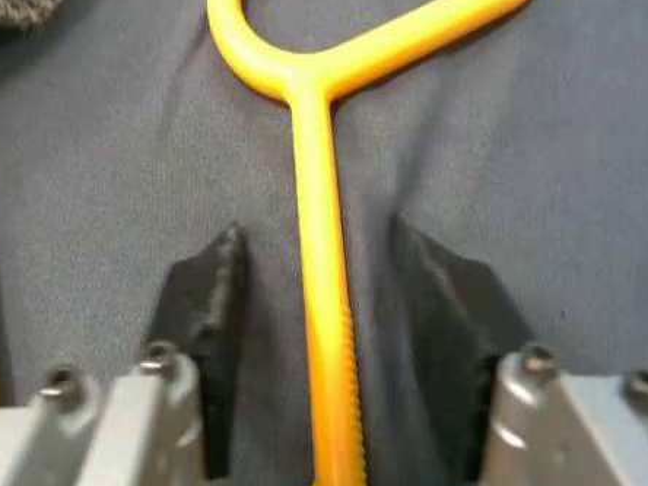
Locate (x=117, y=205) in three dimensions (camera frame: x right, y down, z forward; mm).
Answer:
(-64, -9, 141)

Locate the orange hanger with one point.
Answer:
(315, 206)

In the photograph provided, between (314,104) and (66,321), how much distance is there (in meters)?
0.09

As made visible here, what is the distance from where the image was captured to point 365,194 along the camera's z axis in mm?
150

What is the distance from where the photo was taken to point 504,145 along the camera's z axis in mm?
161

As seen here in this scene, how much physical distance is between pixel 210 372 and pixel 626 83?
0.16 metres

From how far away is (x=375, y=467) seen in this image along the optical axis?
129mm

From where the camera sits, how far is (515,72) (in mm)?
169

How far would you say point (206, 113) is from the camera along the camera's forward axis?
0.15 meters

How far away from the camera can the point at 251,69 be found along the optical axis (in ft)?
0.50

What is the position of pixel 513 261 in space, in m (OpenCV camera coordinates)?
(0.056, 0.004, 0.148)

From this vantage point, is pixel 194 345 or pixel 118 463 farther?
pixel 194 345

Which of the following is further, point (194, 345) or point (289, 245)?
point (289, 245)

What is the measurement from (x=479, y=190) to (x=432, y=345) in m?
0.06

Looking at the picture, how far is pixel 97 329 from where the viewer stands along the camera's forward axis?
0.13 metres

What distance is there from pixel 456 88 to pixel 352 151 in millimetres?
40

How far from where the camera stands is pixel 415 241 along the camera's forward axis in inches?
5.08
